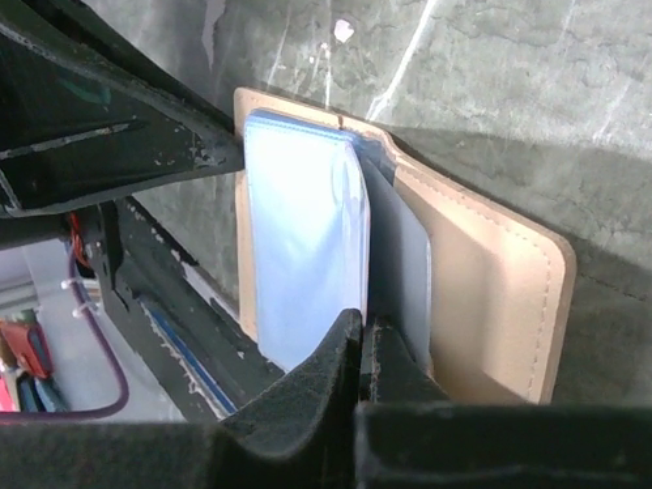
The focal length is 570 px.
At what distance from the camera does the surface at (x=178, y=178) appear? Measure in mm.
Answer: The distance from the camera to the surface at (x=178, y=178) is 219 mm.
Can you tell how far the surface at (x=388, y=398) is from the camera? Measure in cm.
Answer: The surface at (x=388, y=398) appears at a camera distance of 8.5 cm.
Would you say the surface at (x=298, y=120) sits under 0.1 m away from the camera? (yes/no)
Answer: no
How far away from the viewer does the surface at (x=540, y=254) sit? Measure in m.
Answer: Along the camera's viewing axis, the surface at (x=540, y=254) is 0.121 m out.
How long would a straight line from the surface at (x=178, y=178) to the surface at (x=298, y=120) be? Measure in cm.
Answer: The surface at (x=298, y=120) lies at a distance from the surface at (x=178, y=178) of about 5.9 cm.
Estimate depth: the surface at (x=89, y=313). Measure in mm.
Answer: The distance from the camera to the surface at (x=89, y=313) is 516 mm.
